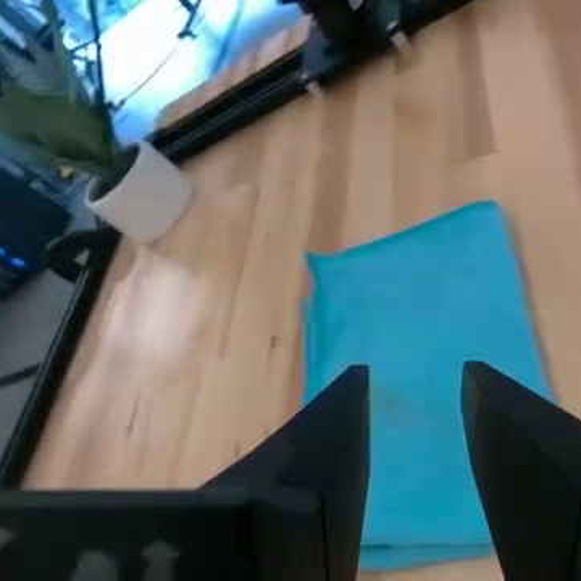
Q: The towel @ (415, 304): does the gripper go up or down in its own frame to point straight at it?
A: Down.
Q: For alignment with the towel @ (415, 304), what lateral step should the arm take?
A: Right: 0.9 in.
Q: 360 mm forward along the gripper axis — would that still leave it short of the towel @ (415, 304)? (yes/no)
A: No.
